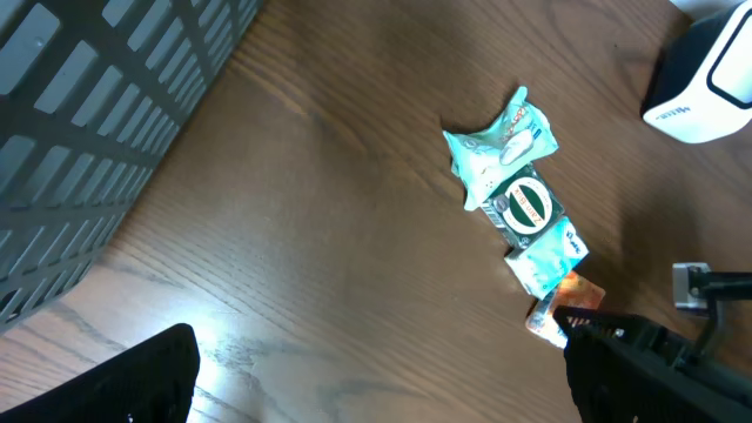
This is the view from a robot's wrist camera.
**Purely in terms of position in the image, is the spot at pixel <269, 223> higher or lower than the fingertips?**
In the image, the spot at pixel <269, 223> appears higher than the fingertips.

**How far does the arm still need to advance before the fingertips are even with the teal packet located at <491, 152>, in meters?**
0.269 meters from the fingertips.

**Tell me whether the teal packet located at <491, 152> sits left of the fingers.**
no

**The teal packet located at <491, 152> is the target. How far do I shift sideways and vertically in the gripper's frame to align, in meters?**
You'd move 0.103 meters right and 0.032 meters down.

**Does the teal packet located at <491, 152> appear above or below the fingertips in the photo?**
The teal packet located at <491, 152> appears above the fingertips in the photo.

